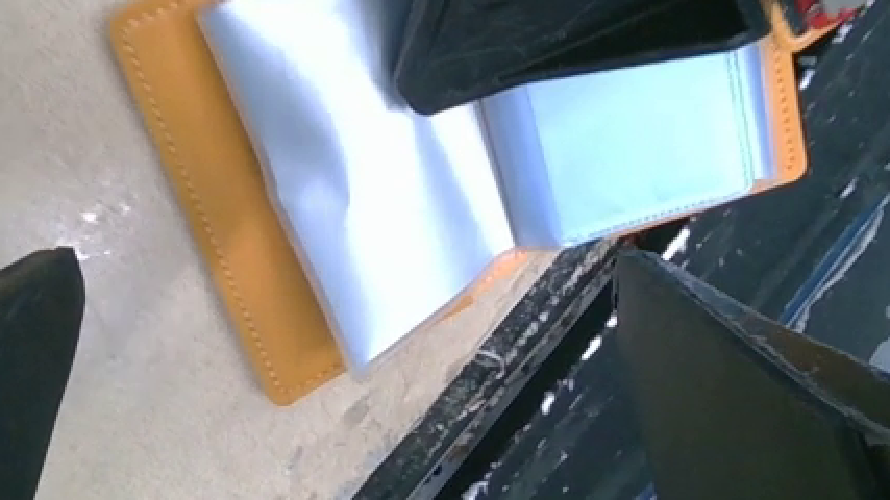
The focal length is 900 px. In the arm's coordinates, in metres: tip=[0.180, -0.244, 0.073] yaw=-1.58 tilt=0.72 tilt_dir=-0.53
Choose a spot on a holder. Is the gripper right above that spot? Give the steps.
Holder: at (230, 157)
Going straight down, the gripper lands at: (242, 169)
Gap right in the image ≈ -0.003 m
Gap up in the image ≈ 0.003 m
Image right, in the arm's axes = (cos(yaw), sin(yaw)) = (cos(-1.58), sin(-1.58)) = (-0.009, -1.000)
Image up, in the arm's axes = (-sin(yaw), cos(yaw)) = (1.000, -0.009)
Move = gap right × image right + gap up × image up = -0.003 × (-0.009, -1.000) + 0.003 × (1.000, -0.009) = (0.003, 0.003) m
Goal = tip + move = (0.180, -0.244) + (0.003, 0.003) = (0.183, -0.241) m
Distance to move = √(0.003² + 0.003²) = 0.004 m
Lined up (within 0.02 m)? 0.004 < 0.02, so yes
